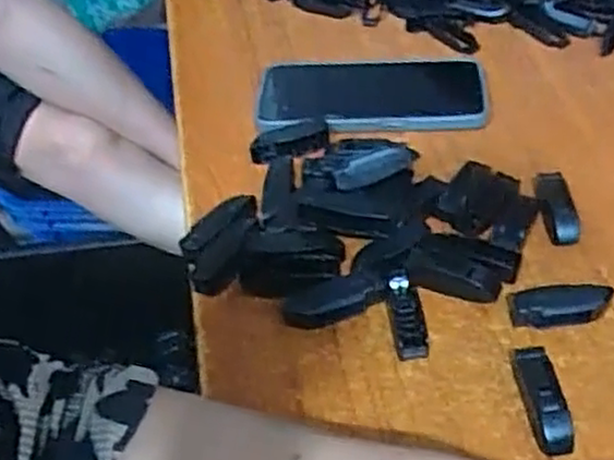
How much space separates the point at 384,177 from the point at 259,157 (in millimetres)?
95

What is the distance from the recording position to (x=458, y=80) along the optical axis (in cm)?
55.9

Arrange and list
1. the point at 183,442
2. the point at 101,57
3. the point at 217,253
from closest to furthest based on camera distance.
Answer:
the point at 183,442
the point at 217,253
the point at 101,57

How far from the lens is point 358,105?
0.556m

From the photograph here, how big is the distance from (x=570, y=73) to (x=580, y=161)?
0.112 meters

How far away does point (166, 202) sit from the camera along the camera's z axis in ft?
2.721

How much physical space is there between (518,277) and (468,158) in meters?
0.107

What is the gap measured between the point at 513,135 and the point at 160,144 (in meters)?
0.438

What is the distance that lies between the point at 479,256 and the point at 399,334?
0.232 ft

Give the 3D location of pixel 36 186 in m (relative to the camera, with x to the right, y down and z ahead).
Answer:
(-0.291, -0.047, 0.882)

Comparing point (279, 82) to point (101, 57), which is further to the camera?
point (101, 57)

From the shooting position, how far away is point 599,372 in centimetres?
38.1

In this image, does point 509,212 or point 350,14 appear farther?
point 350,14

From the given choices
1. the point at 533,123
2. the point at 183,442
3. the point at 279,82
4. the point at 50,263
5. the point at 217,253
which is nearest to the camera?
the point at 183,442

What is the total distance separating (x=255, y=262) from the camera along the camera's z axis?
17.39 inches

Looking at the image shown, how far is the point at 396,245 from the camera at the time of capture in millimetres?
443

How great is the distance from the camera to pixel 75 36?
78.9 cm

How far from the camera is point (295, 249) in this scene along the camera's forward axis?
0.444 m

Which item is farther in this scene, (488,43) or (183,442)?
(488,43)

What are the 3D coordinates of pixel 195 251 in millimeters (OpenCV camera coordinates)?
(-62, 12, 453)

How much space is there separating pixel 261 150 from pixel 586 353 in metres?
0.249

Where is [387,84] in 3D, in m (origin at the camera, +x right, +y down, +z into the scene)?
(0.061, -0.108, 0.571)

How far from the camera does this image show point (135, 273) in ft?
2.799
